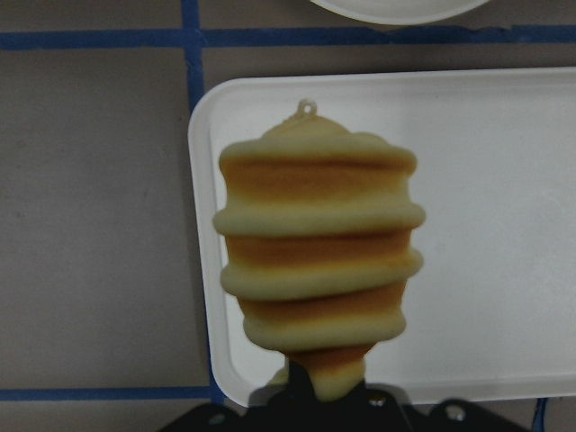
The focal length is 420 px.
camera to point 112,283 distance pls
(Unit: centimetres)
28.2 centimetres
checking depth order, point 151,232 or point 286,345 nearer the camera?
Point 286,345
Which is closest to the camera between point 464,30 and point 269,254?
Point 269,254
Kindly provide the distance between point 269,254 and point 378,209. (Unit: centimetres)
3.3 centimetres
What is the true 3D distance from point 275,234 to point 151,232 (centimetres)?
18.3 centimetres
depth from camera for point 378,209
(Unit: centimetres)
11.6 centimetres
